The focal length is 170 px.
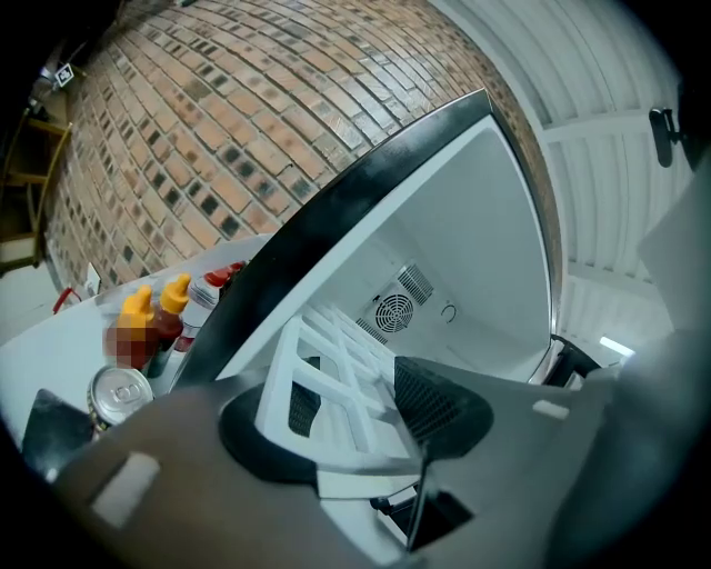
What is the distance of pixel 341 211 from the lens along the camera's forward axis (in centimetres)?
7.0

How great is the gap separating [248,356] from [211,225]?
40.5cm

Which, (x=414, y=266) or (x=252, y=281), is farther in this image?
(x=414, y=266)

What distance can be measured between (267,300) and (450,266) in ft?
1.008

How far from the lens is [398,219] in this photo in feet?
0.953

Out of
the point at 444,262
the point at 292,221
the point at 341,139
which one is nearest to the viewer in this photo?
the point at 292,221

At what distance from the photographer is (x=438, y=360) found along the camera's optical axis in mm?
352

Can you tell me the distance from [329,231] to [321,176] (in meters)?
0.373

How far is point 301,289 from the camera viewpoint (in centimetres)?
7.2

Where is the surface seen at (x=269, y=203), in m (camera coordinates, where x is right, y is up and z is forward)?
(-0.204, 0.178, 0.343)

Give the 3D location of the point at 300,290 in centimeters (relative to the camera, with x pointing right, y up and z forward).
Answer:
(-2.5, -0.4, 7.2)

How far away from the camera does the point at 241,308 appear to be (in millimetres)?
68

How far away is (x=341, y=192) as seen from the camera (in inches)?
2.69

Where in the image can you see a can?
(119, 391)

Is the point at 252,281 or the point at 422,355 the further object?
the point at 422,355

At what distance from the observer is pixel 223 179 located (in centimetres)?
29.6

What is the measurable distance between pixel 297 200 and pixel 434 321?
426 mm

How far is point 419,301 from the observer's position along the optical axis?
337mm
